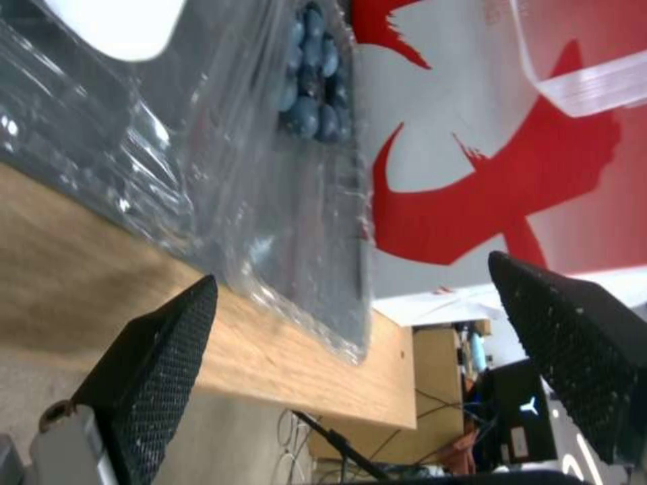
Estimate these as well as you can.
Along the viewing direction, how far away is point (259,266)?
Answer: 18.1cm
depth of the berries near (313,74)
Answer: 21.9cm
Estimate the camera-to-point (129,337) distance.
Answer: 8.6cm
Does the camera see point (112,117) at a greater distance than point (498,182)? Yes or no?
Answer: no
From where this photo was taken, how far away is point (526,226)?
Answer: 26.9cm
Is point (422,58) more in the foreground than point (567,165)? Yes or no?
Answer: no
